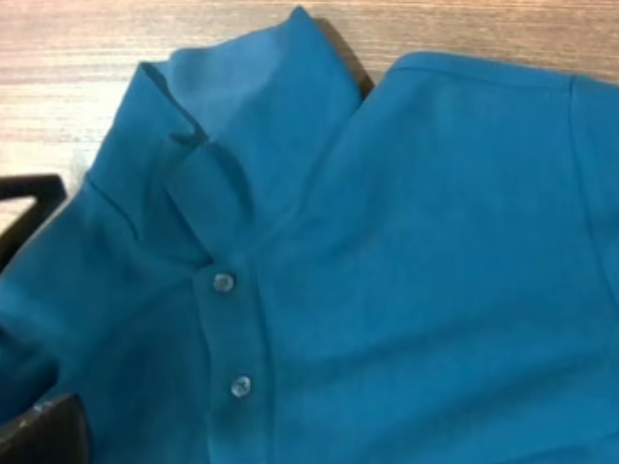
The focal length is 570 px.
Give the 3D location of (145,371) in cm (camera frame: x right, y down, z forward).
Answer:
(-9.2, 7.9, 33.6)

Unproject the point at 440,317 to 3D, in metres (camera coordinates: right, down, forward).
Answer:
(0.068, 0.044, 0.285)

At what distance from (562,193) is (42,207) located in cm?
25.9

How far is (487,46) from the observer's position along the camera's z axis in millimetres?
303

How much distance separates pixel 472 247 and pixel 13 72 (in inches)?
13.81

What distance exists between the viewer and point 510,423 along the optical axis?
10.29 inches

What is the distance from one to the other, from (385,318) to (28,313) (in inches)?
7.38

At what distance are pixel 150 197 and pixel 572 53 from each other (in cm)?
25.1

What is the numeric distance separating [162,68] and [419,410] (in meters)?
0.258

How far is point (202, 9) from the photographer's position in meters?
0.375

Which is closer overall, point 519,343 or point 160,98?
point 519,343

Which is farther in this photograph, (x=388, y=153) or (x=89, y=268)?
(x=89, y=268)

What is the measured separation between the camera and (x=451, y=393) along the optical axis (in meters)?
0.275

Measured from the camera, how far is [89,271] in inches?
12.98

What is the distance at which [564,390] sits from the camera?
25.7 cm

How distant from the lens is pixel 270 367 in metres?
0.309

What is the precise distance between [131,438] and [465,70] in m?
0.274

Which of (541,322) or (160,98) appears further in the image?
(160,98)

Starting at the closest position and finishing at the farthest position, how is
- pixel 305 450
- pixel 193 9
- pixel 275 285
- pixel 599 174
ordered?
pixel 599 174 < pixel 305 450 < pixel 275 285 < pixel 193 9

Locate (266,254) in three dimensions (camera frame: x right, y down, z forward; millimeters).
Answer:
(-23, 13, 323)

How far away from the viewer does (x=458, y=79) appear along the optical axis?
29.2 cm

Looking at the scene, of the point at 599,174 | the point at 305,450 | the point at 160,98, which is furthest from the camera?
the point at 160,98

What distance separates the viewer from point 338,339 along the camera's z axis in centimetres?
30.0
